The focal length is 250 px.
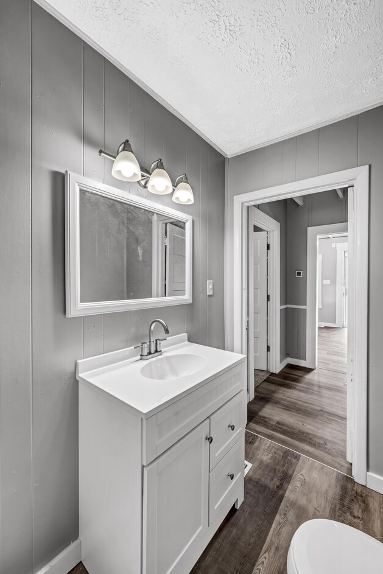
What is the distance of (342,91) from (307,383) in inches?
114

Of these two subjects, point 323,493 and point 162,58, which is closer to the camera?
point 162,58

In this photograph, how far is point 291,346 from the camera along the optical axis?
382 centimetres

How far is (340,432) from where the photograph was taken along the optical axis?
2.15m

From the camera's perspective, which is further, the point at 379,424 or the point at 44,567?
the point at 379,424

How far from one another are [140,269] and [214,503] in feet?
4.02

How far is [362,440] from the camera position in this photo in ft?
5.29

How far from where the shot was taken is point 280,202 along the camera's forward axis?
357cm

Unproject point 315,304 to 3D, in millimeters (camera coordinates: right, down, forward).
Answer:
(1745, 248, 3579)

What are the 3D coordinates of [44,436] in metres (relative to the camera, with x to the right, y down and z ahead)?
(-0.61, 0.62, 1.05)

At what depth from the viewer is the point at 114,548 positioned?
3.16ft

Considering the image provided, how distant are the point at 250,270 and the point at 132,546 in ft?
6.92

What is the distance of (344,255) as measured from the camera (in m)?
6.72

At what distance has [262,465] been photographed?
5.89 feet

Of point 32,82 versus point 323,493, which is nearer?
point 32,82

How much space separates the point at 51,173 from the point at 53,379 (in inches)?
34.4

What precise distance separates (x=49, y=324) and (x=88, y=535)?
3.10ft

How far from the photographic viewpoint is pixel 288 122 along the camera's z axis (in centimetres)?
175

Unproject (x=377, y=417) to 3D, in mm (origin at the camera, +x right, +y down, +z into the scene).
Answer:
(1163, 812, 1584)

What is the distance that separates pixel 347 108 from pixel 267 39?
2.59 feet

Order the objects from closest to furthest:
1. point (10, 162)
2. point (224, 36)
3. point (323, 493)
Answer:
1. point (10, 162)
2. point (224, 36)
3. point (323, 493)

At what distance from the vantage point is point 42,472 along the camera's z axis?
1.05 meters

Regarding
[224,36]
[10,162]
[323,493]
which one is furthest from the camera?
[323,493]
